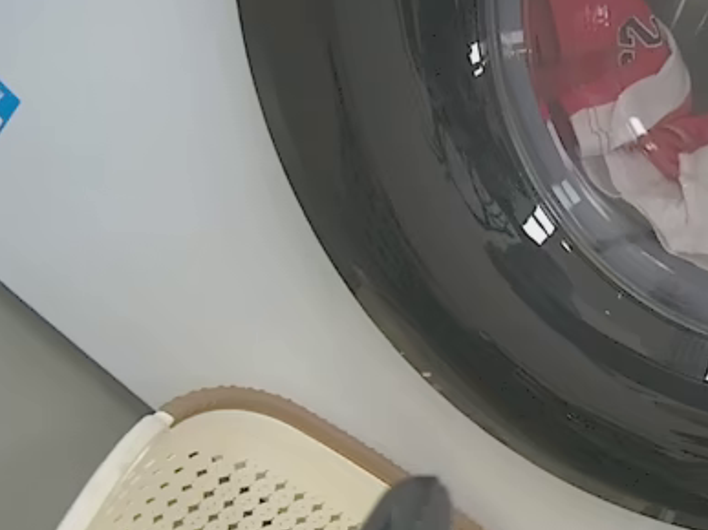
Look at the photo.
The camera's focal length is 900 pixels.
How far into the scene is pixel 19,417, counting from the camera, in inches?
22.2 inches
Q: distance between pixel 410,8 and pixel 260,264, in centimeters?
17.1 centimeters
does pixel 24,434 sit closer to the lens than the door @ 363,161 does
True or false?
false
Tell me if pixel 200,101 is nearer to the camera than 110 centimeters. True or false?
true
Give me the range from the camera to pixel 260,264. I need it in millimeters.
491 millimeters
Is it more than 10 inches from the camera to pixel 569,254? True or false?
true
